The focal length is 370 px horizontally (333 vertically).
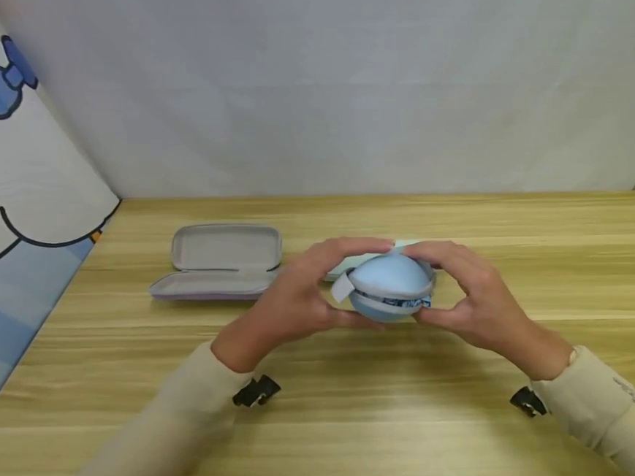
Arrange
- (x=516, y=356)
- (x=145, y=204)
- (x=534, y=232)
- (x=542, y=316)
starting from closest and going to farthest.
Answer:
(x=516, y=356), (x=542, y=316), (x=534, y=232), (x=145, y=204)

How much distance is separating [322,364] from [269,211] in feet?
1.11

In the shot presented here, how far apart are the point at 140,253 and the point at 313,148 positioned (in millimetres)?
374

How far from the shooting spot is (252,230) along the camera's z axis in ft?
2.10

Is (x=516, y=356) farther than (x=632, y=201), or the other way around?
(x=632, y=201)

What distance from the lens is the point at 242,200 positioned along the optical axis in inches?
29.09

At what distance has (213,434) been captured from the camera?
1.138 ft

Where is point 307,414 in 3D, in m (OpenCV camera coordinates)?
(-0.011, 0.237, 0.459)

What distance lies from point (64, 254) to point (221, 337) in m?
0.43

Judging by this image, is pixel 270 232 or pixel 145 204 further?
pixel 145 204

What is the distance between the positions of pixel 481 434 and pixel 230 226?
1.594ft

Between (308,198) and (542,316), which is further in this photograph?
(308,198)

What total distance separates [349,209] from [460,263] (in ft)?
1.22

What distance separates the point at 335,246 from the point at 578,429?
0.933 ft

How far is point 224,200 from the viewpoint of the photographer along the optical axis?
0.74m

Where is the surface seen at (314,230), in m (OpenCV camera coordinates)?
(-0.004, -0.014, 0.670)

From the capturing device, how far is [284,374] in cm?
48.9

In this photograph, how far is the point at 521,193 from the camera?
2.258 ft

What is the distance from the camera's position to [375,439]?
430 mm

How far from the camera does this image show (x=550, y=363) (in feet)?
1.06

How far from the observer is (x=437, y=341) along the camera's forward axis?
485 millimetres

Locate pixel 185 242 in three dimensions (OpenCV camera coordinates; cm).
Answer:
(-21.6, 0.7, 64.3)

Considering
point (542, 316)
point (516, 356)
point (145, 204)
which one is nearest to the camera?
point (516, 356)
